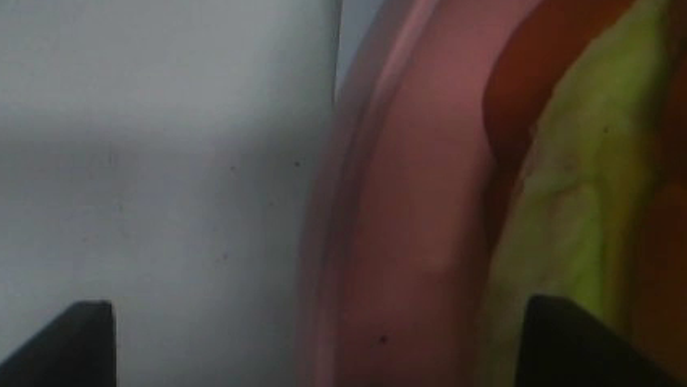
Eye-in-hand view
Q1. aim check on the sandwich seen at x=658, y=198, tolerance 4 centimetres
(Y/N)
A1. N.

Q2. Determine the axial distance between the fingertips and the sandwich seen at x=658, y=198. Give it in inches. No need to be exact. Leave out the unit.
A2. 2

